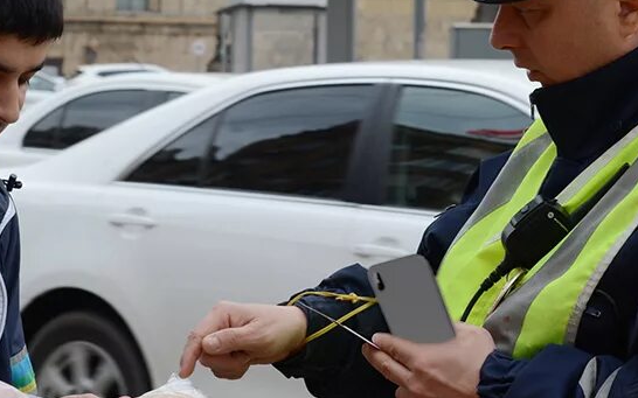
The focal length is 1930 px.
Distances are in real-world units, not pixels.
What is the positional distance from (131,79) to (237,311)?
311 inches

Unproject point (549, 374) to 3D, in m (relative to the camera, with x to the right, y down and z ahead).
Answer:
(0.25, 0.19, 2.09)

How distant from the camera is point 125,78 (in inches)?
406

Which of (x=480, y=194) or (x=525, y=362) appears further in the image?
(x=480, y=194)

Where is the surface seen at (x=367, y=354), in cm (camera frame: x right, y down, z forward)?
(6, 18, 228)

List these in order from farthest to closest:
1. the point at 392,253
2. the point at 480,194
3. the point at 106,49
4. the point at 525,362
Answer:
the point at 106,49
the point at 392,253
the point at 480,194
the point at 525,362

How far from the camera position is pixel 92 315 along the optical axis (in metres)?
7.11

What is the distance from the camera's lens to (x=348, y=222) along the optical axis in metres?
6.52

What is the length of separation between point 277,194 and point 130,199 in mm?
620

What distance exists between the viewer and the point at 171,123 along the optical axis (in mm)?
7190

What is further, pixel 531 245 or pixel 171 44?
pixel 171 44

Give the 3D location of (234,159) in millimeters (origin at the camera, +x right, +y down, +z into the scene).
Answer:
(-305, -143, 6979)

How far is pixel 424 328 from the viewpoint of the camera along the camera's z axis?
218 cm

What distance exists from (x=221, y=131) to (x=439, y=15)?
193 ft

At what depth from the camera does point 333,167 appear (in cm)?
671

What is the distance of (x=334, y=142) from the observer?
6742mm

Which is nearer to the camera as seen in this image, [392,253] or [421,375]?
[421,375]

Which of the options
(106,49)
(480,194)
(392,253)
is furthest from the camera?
(106,49)

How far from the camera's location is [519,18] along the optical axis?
2.30 metres

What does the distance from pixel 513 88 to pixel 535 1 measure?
4221 millimetres

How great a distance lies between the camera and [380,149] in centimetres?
663

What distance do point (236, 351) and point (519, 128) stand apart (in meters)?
4.00

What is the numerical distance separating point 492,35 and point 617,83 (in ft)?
0.56
